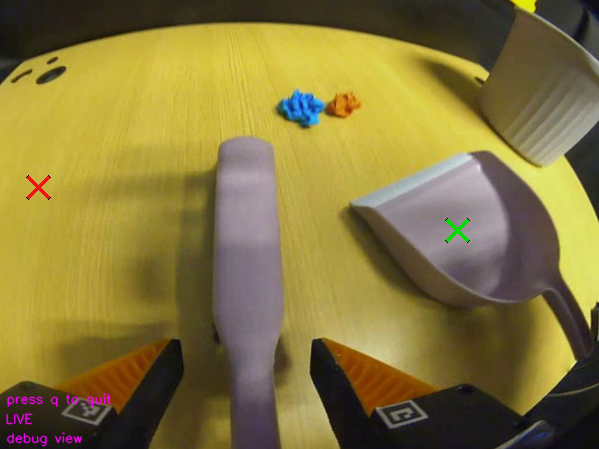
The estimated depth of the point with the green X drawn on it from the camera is 0.25 metres.
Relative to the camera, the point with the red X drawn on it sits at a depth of 0.17 metres.
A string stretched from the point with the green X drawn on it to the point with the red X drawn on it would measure 0.40 metres.
